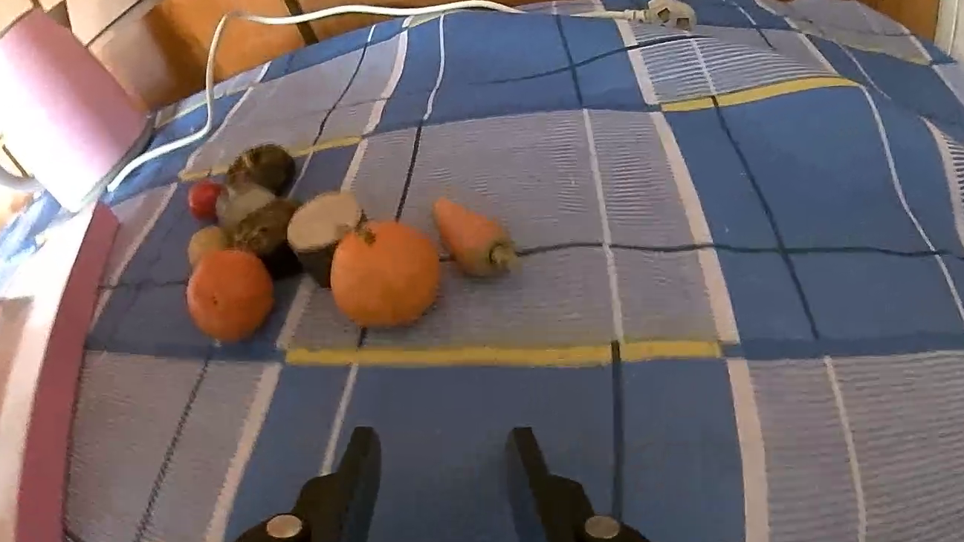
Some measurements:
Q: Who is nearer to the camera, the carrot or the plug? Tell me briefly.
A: The carrot.
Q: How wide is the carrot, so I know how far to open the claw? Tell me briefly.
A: Roughly 2.3 cm.
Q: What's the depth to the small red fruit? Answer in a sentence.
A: I'd estimate 25.1 cm.
